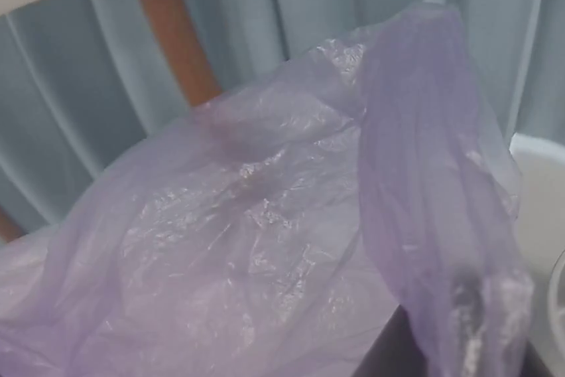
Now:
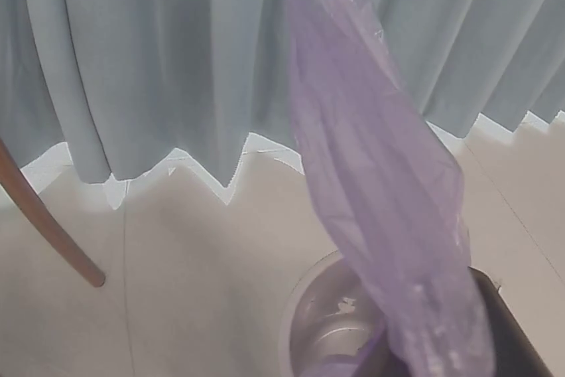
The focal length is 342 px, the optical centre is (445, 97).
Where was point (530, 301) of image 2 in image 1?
out of view
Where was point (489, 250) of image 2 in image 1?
out of view
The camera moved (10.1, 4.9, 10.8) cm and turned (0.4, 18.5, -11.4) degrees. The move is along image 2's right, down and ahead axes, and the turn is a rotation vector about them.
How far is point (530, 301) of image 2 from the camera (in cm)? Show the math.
Same point in image 1: out of view, so can't triangulate
Estimated depth: about 61.2 cm
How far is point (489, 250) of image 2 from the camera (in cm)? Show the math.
Same point in image 1: out of view, so can't triangulate
Estimated depth: about 68.3 cm
